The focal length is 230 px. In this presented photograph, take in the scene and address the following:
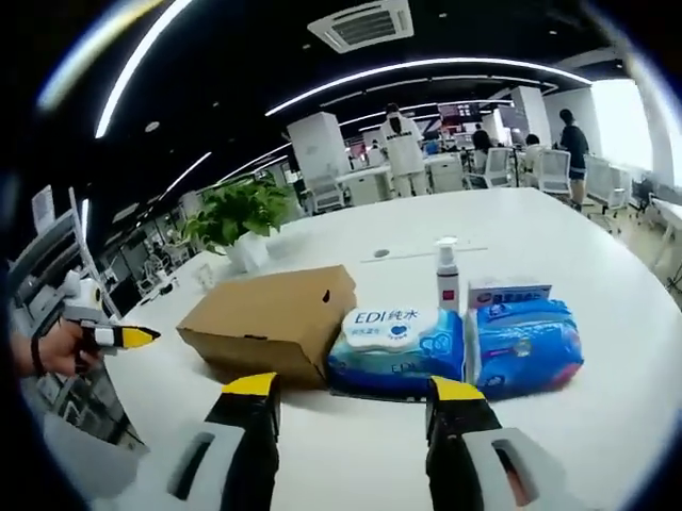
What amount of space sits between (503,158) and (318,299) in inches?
115.80

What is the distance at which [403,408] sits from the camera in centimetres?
20.5

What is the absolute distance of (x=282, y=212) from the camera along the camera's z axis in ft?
2.276

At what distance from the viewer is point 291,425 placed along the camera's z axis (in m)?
0.215

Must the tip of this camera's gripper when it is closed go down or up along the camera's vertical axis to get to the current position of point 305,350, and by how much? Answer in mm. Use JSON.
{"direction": "down", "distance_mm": 24}

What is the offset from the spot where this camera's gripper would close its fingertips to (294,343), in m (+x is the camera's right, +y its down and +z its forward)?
(-0.069, 0.014, 0.086)

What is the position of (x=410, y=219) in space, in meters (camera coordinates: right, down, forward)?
(0.192, -0.181, 0.713)

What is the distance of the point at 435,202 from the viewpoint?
83.0 cm

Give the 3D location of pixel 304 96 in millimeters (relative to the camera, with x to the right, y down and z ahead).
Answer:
(-888, -3273, 3106)

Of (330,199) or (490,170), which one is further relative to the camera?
(330,199)

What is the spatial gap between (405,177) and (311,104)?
347.9 centimetres

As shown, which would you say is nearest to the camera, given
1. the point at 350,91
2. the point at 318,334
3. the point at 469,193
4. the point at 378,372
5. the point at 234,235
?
the point at 378,372

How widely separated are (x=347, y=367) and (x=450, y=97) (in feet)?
21.755

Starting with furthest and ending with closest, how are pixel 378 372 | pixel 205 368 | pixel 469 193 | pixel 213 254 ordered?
1. pixel 213 254
2. pixel 469 193
3. pixel 205 368
4. pixel 378 372

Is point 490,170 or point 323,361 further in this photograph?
point 490,170

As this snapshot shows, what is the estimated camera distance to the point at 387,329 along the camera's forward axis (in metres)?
0.226

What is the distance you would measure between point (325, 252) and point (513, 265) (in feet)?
1.622

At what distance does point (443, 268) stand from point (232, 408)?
248mm

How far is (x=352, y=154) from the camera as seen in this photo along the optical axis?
5353mm

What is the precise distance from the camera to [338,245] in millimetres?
683

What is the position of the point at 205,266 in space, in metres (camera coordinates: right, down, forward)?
(-0.531, -0.028, 0.688)

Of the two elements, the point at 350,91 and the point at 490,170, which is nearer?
the point at 490,170

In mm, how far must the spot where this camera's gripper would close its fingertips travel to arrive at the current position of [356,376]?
116

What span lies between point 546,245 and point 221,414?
22.81 inches

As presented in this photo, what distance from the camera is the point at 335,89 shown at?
3610 mm

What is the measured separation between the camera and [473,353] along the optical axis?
0.630ft

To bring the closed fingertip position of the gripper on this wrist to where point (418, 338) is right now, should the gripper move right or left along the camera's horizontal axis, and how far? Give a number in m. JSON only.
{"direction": "right", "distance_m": 0.051}
